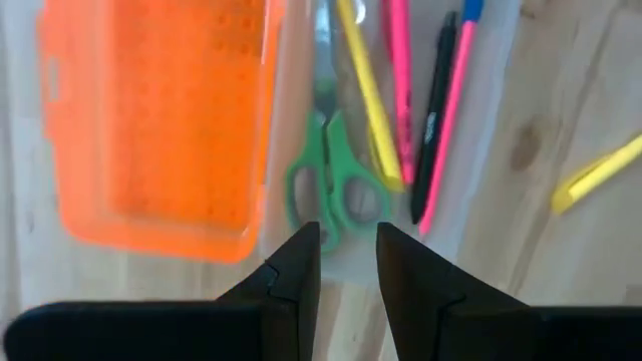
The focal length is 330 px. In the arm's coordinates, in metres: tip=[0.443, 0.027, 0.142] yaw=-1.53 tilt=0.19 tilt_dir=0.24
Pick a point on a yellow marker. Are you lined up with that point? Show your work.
Yellow marker: pixel (580, 185)
Where the gripper would land: (345, 183)
Gap right in the picture ≈ 0.171 m
Gap up in the picture ≈ -0.002 m
Picture right, in the arm's axes = (cos(yaw), sin(yaw)) = (cos(-1.53), sin(-1.53)) = (0.041, -0.999)
Picture up, in the arm's axes = (-sin(yaw), cos(yaw)) = (0.999, 0.041)
Move = gap right · picture right + gap up · picture up = 0.171 · (0.041, -0.999) + (-0.002) · (0.999, 0.041) = (0.005, -0.171) m
Target = tip + move = (0.443, 0.027) + (0.005, -0.171) = (0.448, -0.144) m
Distance to move = √(0.005² + (-0.171)²) = 0.171 m
Lined up (within 0.02 m)? 0.171 ≥ 0.02, so no
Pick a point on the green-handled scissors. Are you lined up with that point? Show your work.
Green-handled scissors: pixel (326, 158)
Where the gripper would land: (345, 183)
Gap right in the picture ≈ -0.012 m
Gap up in the picture ≈ 0.018 m
Picture right, in the arm's axes = (cos(yaw), sin(yaw)) = (cos(-1.53), sin(-1.53)) = (0.041, -0.999)
Picture up, in the arm's axes = (-sin(yaw), cos(yaw)) = (0.999, 0.041)
Move = gap right · picture right + gap up · picture up = -0.012 · (0.041, -0.999) + 0.018 · (0.999, 0.041) = (0.017, 0.013) m
Target = tip + move = (0.443, 0.027) + (0.017, 0.013) = (0.460, 0.040) m
Distance to move = √(0.017² + 0.013²) = 0.021 m
Lined up (within 0.02 m)? 0.021 ≥ 0.02, so no
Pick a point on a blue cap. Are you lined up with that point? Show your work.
Blue cap: pixel (471, 14)
Where the gripper would land: (345, 183)
Gap right in the picture ≈ 0.080 m
Gap up in the picture ≈ 0.109 m
Picture right, in the arm's axes = (cos(yaw), sin(yaw)) = (cos(-1.53), sin(-1.53)) = (0.041, -0.999)
Picture up, in the arm's axes = (-sin(yaw), cos(yaw)) = (0.999, 0.041)
Move = gap right · picture right + gap up · picture up = 0.080 · (0.041, -0.999) + 0.109 · (0.999, 0.041) = (0.112, -0.075) m
Target = tip + move = (0.443, 0.027) + (0.112, -0.075) = (0.555, -0.048) m
Distance to move = √(0.112² + (-0.075)²) = 0.135 m
Lined up (within 0.02 m)? 0.135 ≥ 0.02, so no
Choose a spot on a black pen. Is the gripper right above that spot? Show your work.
Black pen: pixel (448, 30)
Where the gripper would land: (345, 183)
Gap right in the picture ≈ 0.066 m
Gap up in the picture ≈ 0.100 m
Picture right, in the arm's axes = (cos(yaw), sin(yaw)) = (cos(-1.53), sin(-1.53)) = (0.041, -0.999)
Picture up, in the arm's axes = (-sin(yaw), cos(yaw)) = (0.999, 0.041)
Move = gap right · picture right + gap up · picture up = 0.066 · (0.041, -0.999) + 0.100 · (0.999, 0.041) = (0.103, -0.062) m
Target = tip + move = (0.443, 0.027) + (0.103, -0.062) = (0.546, -0.035) m
Distance to move = √(0.103² + (-0.062)²) = 0.120 m
Lined up (within 0.02 m)? 0.120 ≥ 0.02, so no
